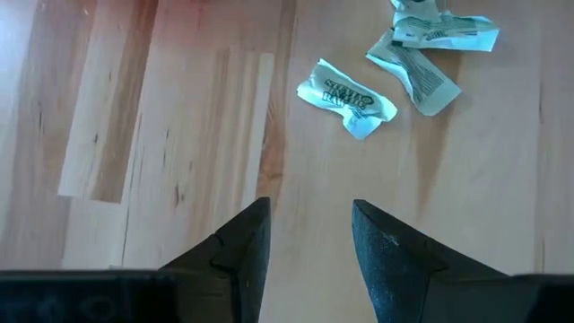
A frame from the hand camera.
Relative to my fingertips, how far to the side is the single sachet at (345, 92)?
right by 1.0 in

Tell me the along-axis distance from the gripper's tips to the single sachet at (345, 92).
about 3.5 in

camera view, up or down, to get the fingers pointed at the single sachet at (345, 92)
up

